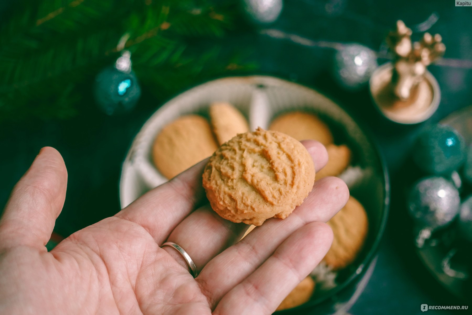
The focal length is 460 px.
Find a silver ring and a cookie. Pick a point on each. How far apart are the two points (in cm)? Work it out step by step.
Silver ring: pixel (185, 257), depth ~ 21.3 cm
Cookie: pixel (258, 177), depth ~ 21.2 cm
Offset in the image plane ~ 5.0 cm
Depth offset = 21.3 - 21.2 = 0.1 cm
Distance = sqrt(offset in the image plane**2 + depth offset**2) = sqrt(5.0**2 + 0.1**2) = 5.0 cm
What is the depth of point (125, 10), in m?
0.28
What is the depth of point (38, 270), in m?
0.18
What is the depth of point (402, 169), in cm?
27.8
